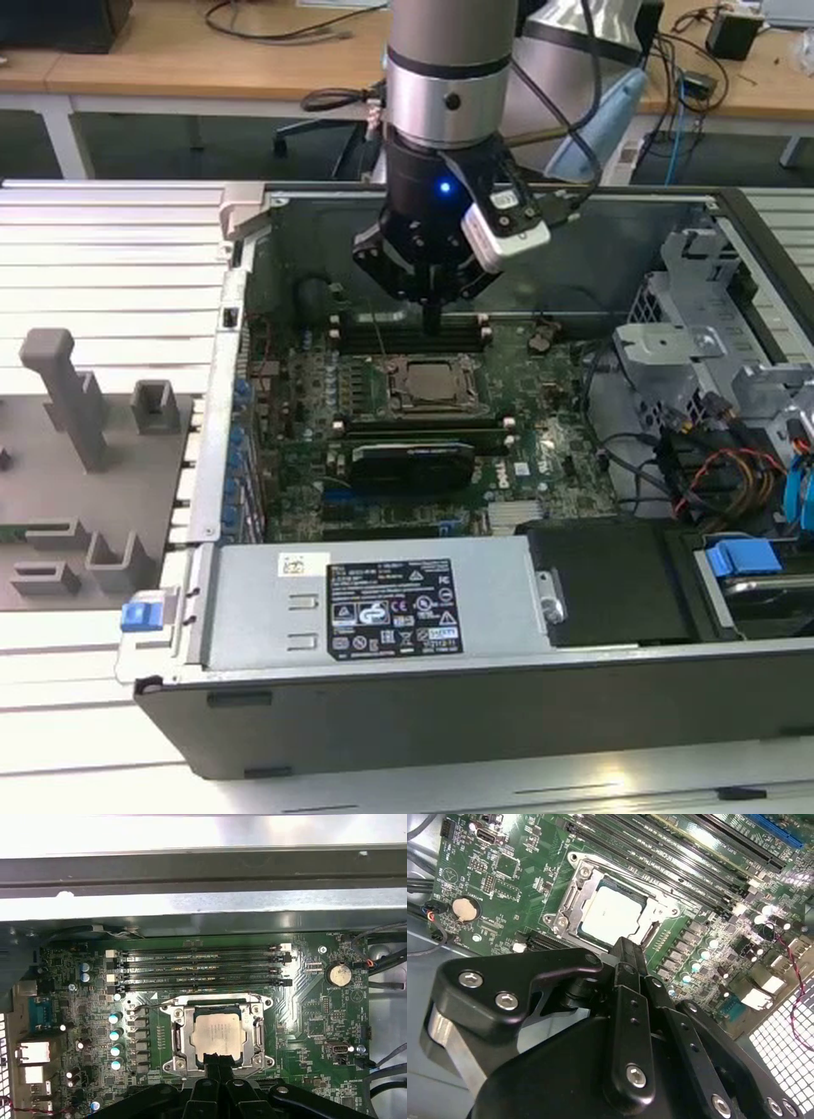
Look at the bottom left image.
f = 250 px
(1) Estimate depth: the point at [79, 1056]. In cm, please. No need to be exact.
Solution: 23 centimetres
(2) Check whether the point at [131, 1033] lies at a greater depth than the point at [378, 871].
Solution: Yes
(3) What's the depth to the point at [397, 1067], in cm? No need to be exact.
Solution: 20 centimetres
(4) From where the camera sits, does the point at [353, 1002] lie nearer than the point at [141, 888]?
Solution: No
